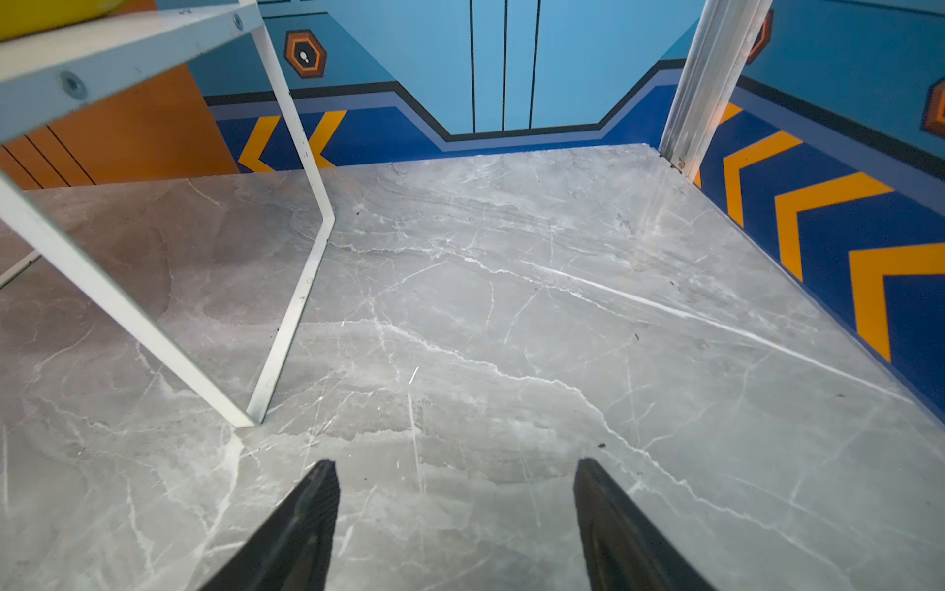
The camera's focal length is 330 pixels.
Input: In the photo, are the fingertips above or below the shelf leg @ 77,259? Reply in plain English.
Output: The fingertips appear below the shelf leg @ 77,259 in the photo.
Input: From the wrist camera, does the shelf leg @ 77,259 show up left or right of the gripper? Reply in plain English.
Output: Left, that's it.
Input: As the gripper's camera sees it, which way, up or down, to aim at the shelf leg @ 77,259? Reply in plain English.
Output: Up, as the camera sees it.
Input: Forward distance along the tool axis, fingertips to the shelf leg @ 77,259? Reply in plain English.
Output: Around 0.038 m to go.
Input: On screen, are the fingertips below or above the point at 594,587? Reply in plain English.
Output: In the image, the fingertips are above the point at 594,587.
